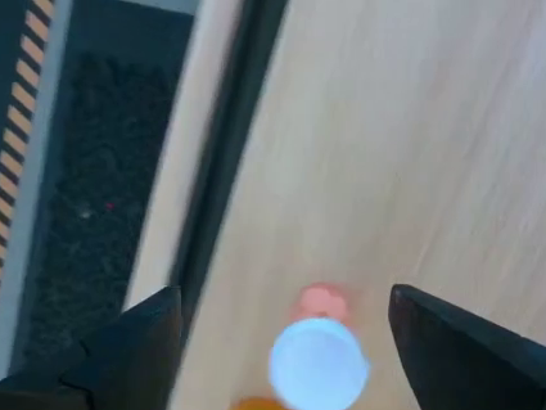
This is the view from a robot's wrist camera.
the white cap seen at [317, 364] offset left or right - Right 0.9 cm
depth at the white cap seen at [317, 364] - 11.2 cm
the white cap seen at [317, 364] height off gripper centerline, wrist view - Down 1.6 cm
